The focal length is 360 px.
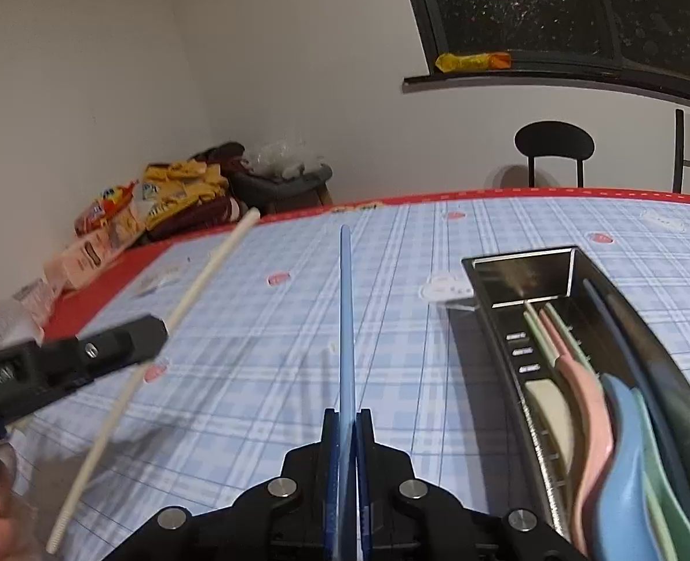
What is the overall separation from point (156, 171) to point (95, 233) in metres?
0.370

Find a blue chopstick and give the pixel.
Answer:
(346,319)

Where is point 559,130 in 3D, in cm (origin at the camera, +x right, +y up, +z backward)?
(60.7, 45.2, -82.8)

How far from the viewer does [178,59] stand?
106.2 centimetres

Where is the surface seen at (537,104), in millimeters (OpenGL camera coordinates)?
(628, 606, -959)

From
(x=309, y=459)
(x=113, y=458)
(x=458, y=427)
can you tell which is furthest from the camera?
(x=113, y=458)

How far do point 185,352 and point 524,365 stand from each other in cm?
28.0

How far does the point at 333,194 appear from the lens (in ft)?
4.246

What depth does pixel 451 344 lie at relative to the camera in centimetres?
23.3

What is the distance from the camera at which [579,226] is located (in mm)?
342

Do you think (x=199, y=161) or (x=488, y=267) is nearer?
(x=488, y=267)

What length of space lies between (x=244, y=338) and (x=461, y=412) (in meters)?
0.193

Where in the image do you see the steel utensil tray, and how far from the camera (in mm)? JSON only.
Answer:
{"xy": [498, 272], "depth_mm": 242}

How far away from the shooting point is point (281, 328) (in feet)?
0.977

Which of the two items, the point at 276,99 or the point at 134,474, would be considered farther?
the point at 276,99

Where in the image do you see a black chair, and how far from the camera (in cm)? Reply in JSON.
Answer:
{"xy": [553, 145], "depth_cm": 86.2}

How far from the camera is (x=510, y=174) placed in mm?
1112

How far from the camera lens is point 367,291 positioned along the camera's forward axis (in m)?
0.317

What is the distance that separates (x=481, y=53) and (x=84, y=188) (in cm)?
129.6

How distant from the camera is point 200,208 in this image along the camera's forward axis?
81.2 centimetres
